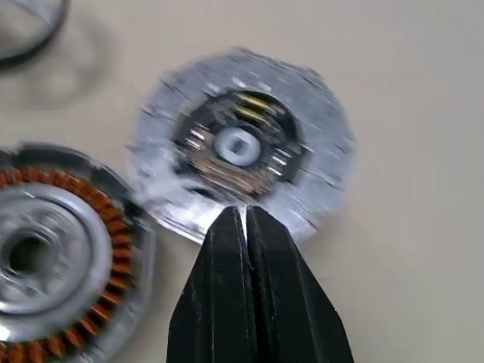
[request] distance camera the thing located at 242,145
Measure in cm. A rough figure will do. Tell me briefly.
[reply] Roughly 17 cm.
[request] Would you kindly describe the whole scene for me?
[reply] A pale surface holds a silvery disc with a dark, detailed centre, next to a round part with a ring of copper-orange coils. Part of a dark curved rim shows in the top left corner. Dark gripper fingers reach in from the bottom edge.
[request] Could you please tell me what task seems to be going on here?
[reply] The gripper seems to be handling or about to pick up one of the round metal parts, perhaps for assembly or disassembly.
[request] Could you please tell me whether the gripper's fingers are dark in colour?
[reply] Yes, they are black.
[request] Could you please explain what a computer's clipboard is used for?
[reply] It temporarily holds copied or cut content so that it can be pasted somewhere else.
